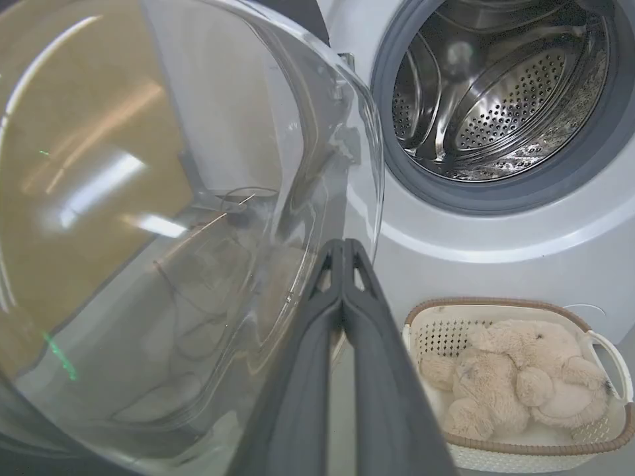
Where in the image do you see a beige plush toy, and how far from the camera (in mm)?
(523, 377), 443 mm

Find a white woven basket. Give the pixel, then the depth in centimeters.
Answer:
(618, 410), 38.1 centimeters

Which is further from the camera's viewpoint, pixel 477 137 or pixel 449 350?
pixel 477 137

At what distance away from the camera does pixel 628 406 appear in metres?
0.367

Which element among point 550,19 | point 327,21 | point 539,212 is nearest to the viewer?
point 327,21

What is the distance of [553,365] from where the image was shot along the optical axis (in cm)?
44.1

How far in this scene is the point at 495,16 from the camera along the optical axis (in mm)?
596

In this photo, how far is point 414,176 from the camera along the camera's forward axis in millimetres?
463

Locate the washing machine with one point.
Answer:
[524, 232]

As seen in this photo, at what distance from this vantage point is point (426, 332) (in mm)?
578

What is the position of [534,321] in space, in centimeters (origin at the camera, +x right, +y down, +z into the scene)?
(36.0, 14.0, 50.2)

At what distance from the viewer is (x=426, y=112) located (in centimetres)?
74.6

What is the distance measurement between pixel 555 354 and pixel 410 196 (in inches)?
12.70

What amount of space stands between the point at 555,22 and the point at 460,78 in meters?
0.201

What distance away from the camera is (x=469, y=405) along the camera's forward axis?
47.4 cm

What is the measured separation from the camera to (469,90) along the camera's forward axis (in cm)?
69.8

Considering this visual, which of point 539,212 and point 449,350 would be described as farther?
point 449,350

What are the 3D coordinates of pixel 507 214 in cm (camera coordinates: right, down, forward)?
(28.8, -3.5, 46.3)

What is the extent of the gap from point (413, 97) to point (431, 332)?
0.527 metres

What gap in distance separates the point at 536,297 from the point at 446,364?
198 millimetres
